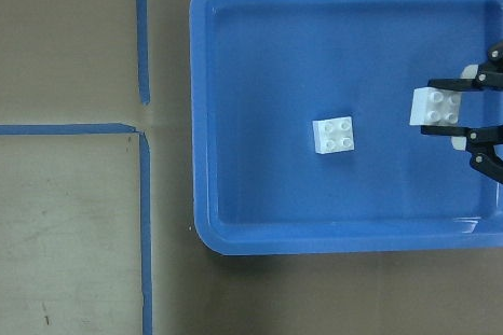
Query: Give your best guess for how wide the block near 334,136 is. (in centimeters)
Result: 3.6 cm.
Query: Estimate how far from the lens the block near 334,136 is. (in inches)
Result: 18.9 in.
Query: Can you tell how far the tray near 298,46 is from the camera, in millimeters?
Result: 491 mm.
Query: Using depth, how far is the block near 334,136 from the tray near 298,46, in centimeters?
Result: 9.5 cm.
